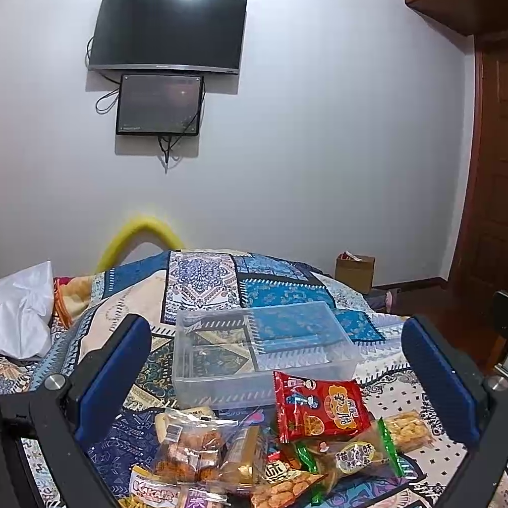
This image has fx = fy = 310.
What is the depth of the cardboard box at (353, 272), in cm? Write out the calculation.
Real size ~ 20.6 cm
Edges: (335, 270), (373, 275)
Size in the image = sqrt((373 - 335)**2 + (275 - 270)**2) = 38 px
Depth = focal length * real size / size in the image = 310 * 20.6 / 38 = 168.1 cm
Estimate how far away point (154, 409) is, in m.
0.361
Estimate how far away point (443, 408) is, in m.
0.074
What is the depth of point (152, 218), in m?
1.464
